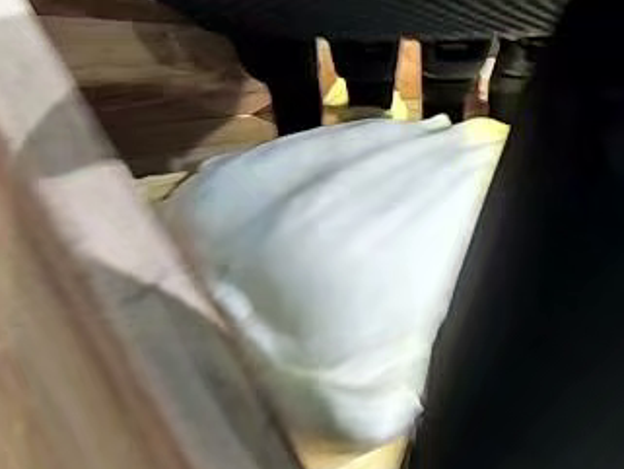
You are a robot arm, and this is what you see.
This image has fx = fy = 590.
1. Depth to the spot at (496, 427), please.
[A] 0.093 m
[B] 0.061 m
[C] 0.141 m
[B]
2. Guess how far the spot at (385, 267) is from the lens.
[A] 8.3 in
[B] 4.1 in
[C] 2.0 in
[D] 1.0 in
[B]
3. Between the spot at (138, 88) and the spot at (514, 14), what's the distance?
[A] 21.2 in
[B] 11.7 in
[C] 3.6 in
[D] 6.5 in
[C]
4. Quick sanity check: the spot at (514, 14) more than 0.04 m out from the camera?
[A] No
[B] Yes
[B]
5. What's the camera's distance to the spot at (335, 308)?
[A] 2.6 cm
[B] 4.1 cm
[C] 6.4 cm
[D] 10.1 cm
[D]
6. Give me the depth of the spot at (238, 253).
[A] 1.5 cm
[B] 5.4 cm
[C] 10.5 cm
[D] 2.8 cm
[C]
